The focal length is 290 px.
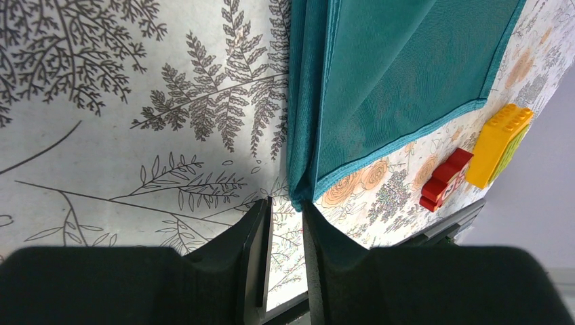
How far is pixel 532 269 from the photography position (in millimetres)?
32

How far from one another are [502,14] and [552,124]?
58.6 centimetres

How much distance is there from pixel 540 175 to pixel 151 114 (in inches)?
33.08

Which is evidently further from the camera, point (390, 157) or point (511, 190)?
point (511, 190)

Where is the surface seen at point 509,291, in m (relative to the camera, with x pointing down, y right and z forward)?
(0.013, 0.023, 0.031)

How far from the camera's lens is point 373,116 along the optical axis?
0.174m

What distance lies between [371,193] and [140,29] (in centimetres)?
20.1

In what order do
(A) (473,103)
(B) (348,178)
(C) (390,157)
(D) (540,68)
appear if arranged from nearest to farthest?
(B) (348,178) → (C) (390,157) → (A) (473,103) → (D) (540,68)

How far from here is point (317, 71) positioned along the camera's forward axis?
0.120 m

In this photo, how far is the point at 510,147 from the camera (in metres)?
0.360

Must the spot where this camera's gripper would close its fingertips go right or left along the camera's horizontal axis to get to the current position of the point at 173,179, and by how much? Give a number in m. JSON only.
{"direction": "left", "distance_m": 0.041}

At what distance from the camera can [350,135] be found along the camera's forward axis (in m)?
0.166

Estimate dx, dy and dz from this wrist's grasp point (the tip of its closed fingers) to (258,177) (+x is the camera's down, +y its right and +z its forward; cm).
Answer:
(-1.3, -1.2, -1.1)

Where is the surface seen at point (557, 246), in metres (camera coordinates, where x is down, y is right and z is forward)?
(0.184, 0.607, 0.652)

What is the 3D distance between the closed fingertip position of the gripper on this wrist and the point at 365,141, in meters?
0.068

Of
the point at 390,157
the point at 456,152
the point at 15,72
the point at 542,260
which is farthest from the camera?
the point at 542,260

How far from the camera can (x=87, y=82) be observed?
3.02 inches

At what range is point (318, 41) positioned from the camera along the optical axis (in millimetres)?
112

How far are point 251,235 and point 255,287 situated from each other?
16 millimetres

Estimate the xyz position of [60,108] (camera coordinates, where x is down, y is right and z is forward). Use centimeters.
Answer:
(-1.5, -6.0, 7.6)

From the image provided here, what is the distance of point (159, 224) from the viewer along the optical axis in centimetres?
11.5

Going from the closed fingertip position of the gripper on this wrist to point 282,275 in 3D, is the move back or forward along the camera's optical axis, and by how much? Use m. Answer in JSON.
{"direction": "forward", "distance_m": 0.058}

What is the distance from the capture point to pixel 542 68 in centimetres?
40.7

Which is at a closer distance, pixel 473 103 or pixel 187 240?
pixel 187 240

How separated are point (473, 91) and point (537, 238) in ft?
2.093

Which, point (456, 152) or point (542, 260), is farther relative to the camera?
point (542, 260)
